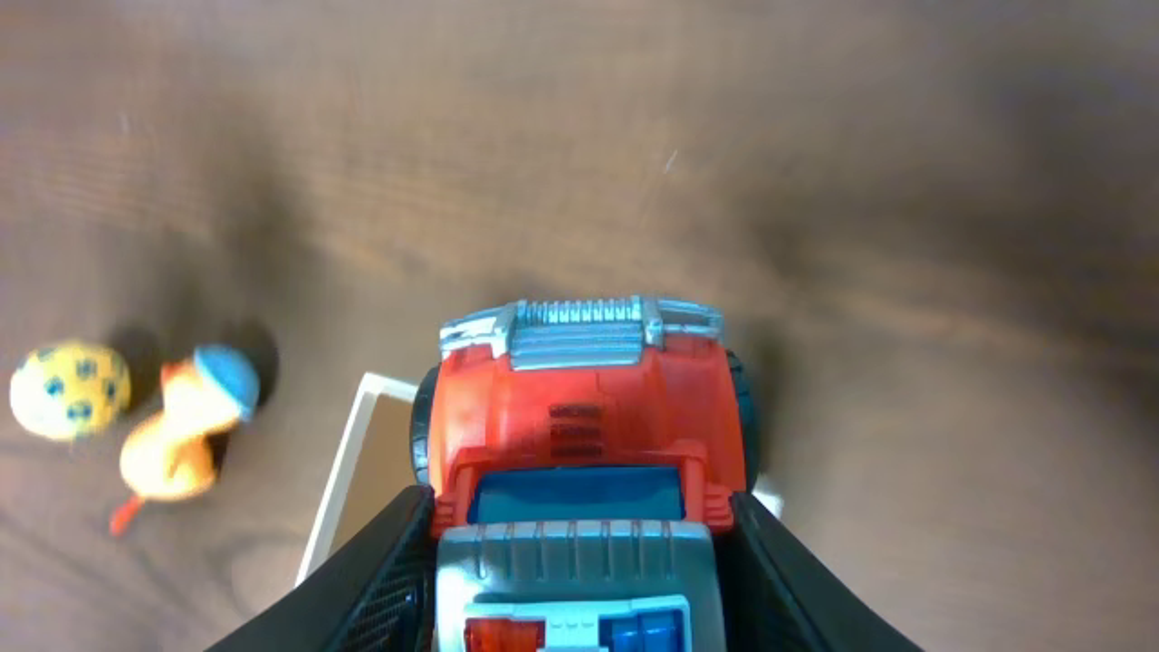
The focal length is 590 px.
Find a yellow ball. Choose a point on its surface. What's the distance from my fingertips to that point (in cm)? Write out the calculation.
Where the fingertips would meet: at (572, 539), depth ~ 9.5 cm
Yellow ball: at (69, 379), depth ~ 38.6 cm
Ahead = object depth - fingertip depth = 38.6 - 9.5 = 29.1 cm
Right of the fingertips ~ -33.5 cm
Down from the fingertips ~ 0.2 cm
Straight-line distance = sqrt(ahead**2 + right**2 + down**2) = sqrt(29.1**2 + (-33.5)**2 + 0.2**2) = 44.4 cm
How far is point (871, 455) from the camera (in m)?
0.298
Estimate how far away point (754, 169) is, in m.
0.342
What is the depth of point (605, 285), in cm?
35.3
